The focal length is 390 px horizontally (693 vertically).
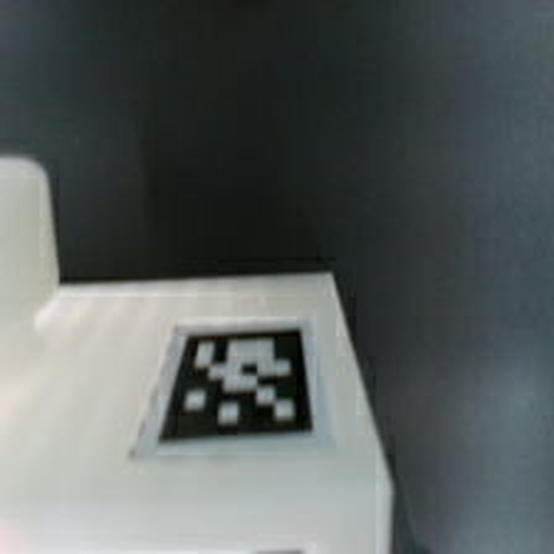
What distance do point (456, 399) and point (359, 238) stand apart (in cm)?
3.2

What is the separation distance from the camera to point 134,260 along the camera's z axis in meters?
0.085

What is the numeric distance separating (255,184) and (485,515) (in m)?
0.071

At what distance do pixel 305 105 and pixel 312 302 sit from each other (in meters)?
0.023

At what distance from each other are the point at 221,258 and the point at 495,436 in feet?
0.221

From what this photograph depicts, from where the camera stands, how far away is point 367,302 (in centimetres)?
8.6

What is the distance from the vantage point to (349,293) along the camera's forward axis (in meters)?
0.086

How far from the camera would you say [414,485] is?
0.308ft

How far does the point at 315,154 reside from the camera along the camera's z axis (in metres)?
0.081

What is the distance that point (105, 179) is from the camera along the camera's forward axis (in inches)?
3.24

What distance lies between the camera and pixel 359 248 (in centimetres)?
8.4

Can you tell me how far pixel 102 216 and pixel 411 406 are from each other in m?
0.073

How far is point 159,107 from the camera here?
3.14 inches

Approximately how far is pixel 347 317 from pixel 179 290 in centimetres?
3.7

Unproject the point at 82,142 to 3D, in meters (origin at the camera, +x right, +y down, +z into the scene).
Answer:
(-0.041, -0.015, 0.081)

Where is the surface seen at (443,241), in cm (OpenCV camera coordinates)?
(3.5, -0.4, 8.4)

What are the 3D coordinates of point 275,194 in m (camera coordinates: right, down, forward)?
(-0.001, -0.009, 0.082)

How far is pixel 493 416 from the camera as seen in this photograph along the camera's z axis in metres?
0.090
